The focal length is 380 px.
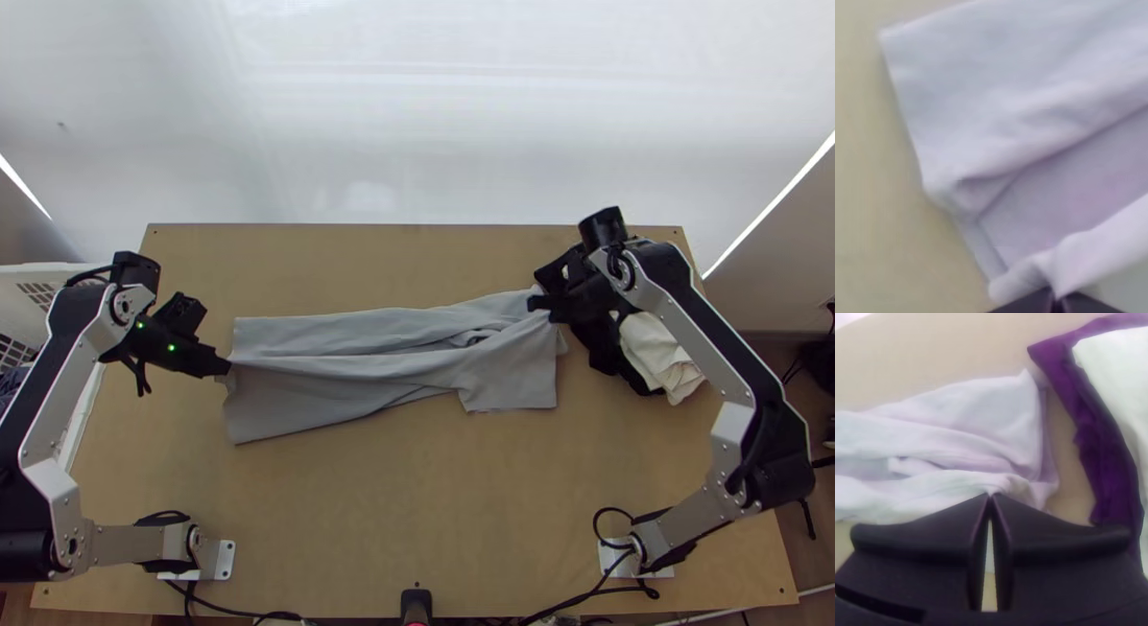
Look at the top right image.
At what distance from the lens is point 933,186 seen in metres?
0.214

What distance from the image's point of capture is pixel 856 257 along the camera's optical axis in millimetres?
217

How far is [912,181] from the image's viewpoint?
0.224 meters

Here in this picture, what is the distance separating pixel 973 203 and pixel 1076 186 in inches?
2.46

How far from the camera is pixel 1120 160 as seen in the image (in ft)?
0.748

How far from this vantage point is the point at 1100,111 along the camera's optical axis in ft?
0.714

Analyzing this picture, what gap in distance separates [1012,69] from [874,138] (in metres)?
0.092

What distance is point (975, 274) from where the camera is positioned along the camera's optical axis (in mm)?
219

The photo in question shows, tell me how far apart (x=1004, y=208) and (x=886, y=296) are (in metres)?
0.090

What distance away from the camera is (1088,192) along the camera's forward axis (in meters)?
0.225

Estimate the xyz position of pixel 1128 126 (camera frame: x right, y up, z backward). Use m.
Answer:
(0.086, 0.020, -0.230)

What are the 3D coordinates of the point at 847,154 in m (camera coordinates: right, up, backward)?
(-0.089, 0.003, -0.224)

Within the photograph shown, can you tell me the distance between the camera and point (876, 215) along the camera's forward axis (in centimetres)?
22.1

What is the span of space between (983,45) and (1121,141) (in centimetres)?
10.5

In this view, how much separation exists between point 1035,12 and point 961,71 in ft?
0.197

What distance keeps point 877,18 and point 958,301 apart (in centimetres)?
18.7

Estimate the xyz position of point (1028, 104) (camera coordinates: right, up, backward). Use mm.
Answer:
(21, 30, -219)

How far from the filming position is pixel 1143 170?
0.748ft
